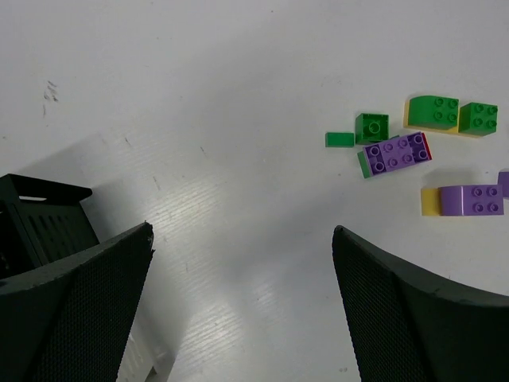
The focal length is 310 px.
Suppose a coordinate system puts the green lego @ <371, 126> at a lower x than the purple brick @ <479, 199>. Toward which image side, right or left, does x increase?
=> right
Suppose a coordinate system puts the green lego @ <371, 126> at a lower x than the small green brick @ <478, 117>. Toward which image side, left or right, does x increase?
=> right
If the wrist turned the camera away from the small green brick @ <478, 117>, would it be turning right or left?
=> left
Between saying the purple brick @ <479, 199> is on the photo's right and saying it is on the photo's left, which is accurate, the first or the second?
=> the first
